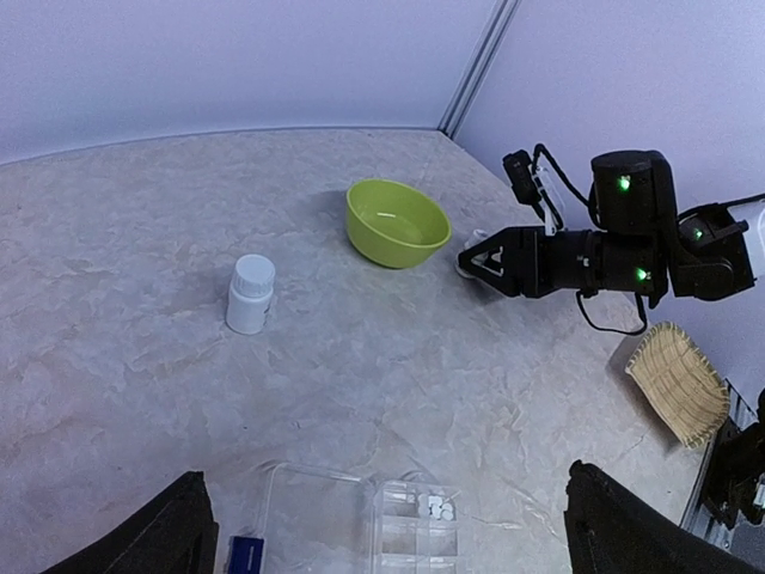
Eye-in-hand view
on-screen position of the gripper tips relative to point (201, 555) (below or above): Above.
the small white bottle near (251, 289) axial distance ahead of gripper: 19.2 centimetres.
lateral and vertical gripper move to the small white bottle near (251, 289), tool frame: Left by 9.2 centimetres, down by 3.9 centimetres.
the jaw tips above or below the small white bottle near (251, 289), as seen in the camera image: Below.
